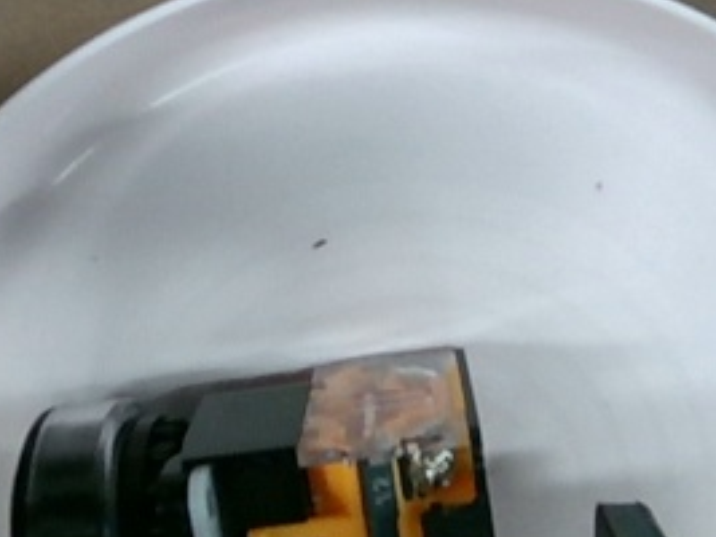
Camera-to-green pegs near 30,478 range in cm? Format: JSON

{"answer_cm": null}

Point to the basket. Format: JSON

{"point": null}

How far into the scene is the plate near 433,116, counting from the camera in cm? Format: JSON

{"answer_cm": 16.1}

